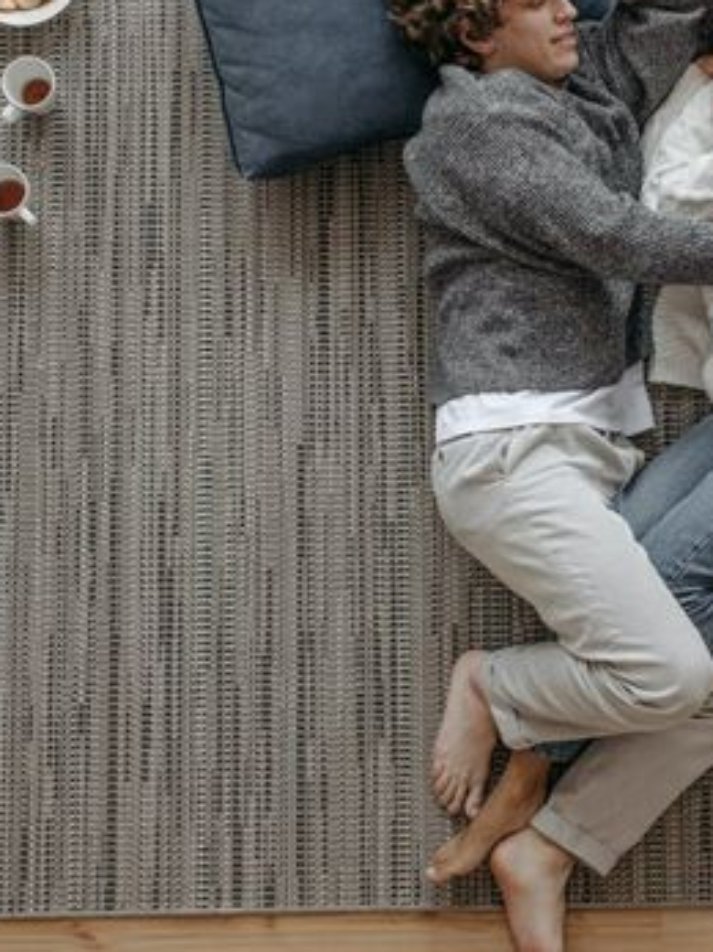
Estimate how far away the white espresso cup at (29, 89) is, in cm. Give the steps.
Edges: (28, 55), (28, 118)
Actual span ~ 7.0 cm
Span in pixels = 118 - 55 = 63 px
Focal length ~ 1820 px
Distance from the camera = focal length * actual span / span in pixels = 1820 * 7.0 / 63 = 202.2 cm
